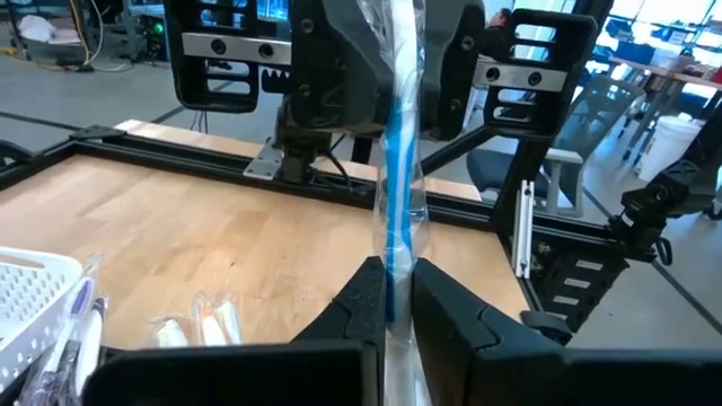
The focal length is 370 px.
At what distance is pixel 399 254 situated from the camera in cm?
9.5

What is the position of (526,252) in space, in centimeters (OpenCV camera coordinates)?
(24.2, 6.8, 54.3)

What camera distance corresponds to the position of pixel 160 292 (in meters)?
0.39

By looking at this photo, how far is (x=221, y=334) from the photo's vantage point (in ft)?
0.89

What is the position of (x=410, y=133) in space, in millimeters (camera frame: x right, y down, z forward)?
(12, -19, 98)

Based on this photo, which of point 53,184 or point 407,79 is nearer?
point 407,79

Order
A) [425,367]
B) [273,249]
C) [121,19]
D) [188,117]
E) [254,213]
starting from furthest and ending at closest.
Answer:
[121,19] → [188,117] → [254,213] → [273,249] → [425,367]

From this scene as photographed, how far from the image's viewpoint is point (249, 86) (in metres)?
0.17

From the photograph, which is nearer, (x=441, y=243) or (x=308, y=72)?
(x=308, y=72)

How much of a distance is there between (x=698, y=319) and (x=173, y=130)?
2.57m

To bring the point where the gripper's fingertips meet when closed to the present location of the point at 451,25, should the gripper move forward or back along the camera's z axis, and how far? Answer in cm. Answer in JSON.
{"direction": "forward", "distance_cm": 2.1}

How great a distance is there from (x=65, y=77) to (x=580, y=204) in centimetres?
426.2

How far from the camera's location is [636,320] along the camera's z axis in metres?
1.81

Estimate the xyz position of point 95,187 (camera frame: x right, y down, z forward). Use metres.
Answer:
(-0.389, -0.027, 0.524)

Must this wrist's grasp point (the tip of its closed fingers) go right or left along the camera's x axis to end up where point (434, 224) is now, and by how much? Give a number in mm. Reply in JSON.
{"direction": "right", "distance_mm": 108}

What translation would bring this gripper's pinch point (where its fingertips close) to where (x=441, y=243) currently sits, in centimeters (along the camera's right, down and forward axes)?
(11.1, 3.8, 46.0)

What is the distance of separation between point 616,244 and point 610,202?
8.868ft

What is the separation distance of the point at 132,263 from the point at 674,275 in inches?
113.15

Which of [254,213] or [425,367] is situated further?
[254,213]

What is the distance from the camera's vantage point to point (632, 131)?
4.18 metres

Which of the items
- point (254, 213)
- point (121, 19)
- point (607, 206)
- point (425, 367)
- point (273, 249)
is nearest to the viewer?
point (425, 367)

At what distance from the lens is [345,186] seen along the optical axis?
2.058 ft

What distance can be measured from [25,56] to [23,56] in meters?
0.02

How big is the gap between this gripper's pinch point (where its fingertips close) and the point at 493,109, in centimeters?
11.2

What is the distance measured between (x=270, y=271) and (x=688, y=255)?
10.340 ft

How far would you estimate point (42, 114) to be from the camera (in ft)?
8.52

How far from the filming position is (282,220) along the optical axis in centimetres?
54.2
